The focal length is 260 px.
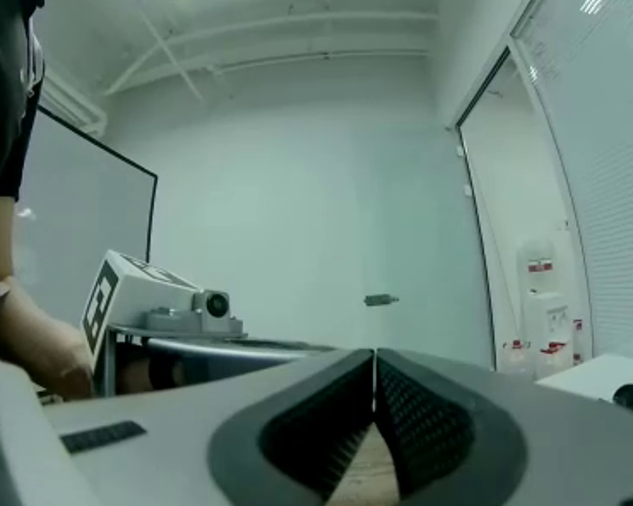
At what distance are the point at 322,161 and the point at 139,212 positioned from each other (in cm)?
114.6

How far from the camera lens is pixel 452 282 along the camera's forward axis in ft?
4.709

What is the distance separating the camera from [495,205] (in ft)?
5.339

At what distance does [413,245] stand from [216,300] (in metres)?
1.472

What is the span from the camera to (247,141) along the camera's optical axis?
1862 mm

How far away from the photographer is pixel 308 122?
1792 millimetres

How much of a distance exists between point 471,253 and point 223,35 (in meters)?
2.570

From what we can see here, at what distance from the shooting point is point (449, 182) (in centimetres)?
151.8

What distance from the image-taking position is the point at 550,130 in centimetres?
67.2

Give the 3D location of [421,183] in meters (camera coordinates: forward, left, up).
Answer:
(1.551, -0.683, 0.455)

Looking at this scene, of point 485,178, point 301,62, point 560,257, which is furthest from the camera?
point 301,62

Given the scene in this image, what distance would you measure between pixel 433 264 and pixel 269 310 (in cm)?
106.5

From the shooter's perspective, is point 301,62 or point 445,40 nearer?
point 445,40

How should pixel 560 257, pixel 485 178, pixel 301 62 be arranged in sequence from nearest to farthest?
1. pixel 560 257
2. pixel 485 178
3. pixel 301 62

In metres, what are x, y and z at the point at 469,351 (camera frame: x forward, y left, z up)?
(1.359, -0.905, -0.629)

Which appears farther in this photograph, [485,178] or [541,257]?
[485,178]

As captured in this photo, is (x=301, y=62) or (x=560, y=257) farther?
(x=301, y=62)

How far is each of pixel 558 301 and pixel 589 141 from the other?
133.8 centimetres

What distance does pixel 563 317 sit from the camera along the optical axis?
1273mm

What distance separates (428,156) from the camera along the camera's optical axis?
1569 millimetres

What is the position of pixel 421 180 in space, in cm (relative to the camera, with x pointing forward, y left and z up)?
(155.6, -68.6, 48.1)

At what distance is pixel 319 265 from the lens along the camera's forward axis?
5.301ft

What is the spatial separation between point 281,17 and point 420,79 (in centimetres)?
122.9
